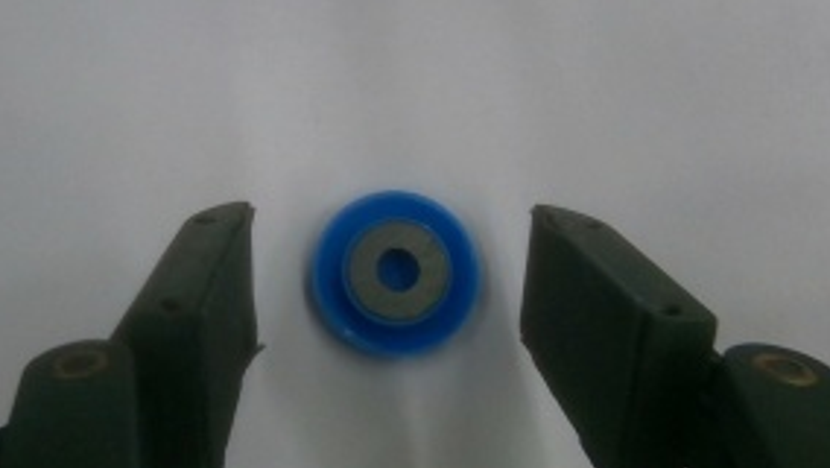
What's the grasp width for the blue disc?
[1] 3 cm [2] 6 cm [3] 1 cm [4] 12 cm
[1]
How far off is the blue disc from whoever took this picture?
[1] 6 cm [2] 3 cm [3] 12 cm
[3]
